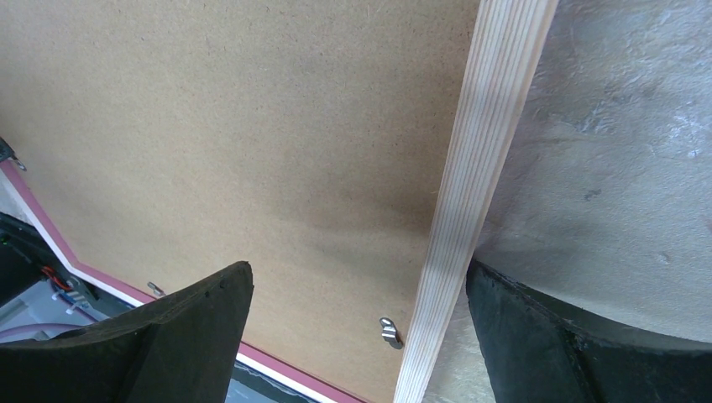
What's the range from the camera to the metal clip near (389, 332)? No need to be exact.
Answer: around 19 centimetres
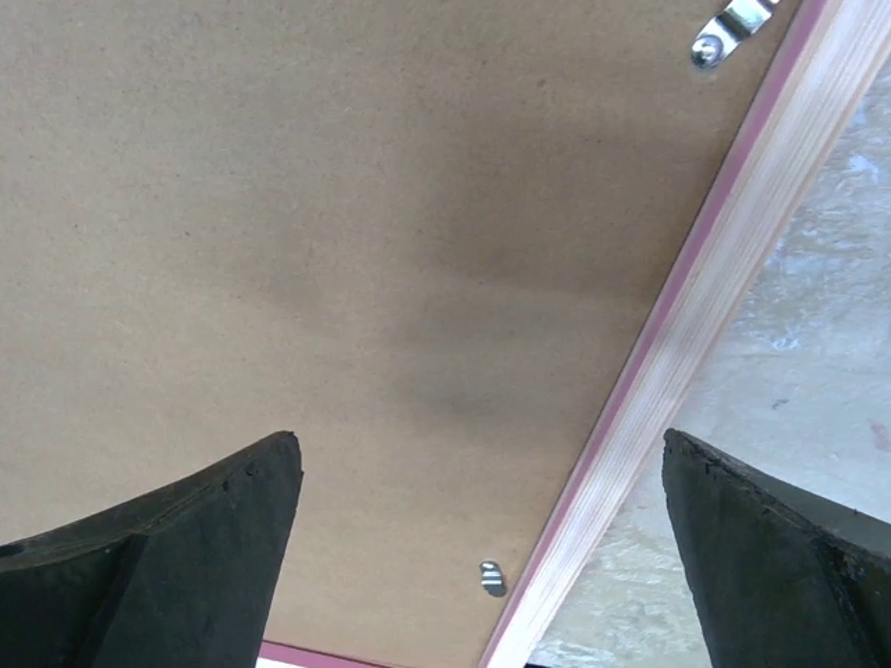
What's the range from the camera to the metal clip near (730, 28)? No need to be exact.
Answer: around 13 centimetres
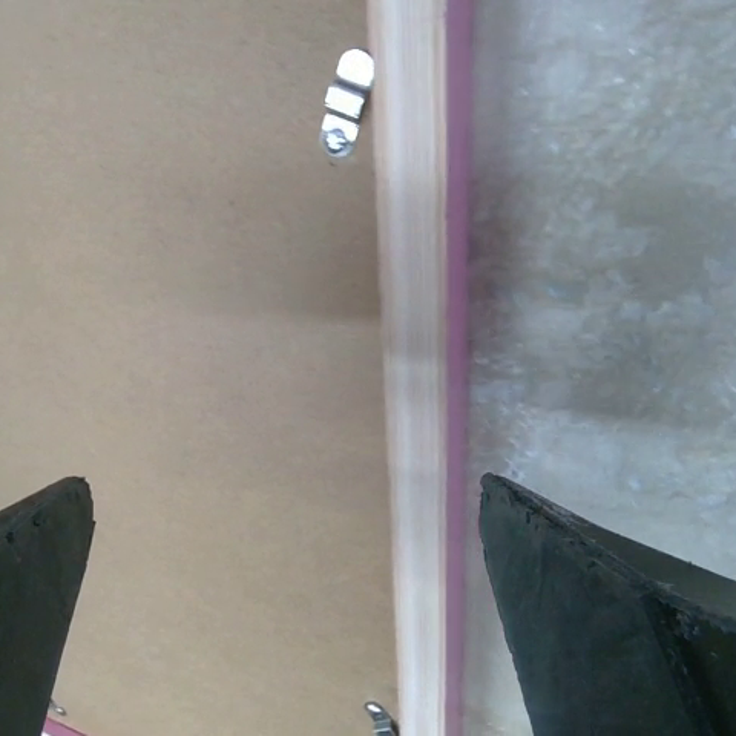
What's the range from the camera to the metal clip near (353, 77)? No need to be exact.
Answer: around 16 centimetres
